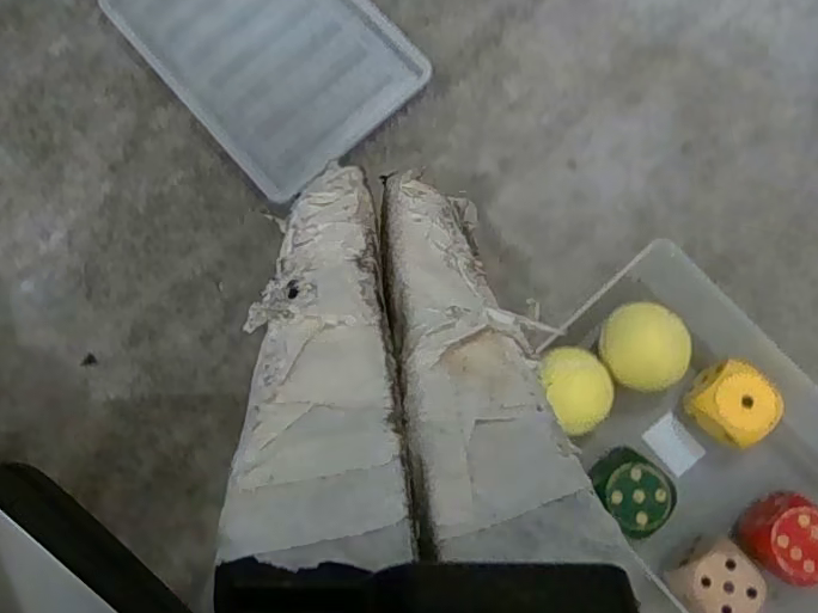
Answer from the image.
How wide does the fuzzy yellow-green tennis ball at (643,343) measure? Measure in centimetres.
6.3
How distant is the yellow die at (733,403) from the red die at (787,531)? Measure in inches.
3.6
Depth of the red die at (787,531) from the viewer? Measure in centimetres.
53.0
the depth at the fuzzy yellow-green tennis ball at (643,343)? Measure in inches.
21.9
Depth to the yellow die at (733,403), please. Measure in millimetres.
548
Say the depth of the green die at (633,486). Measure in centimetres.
54.2
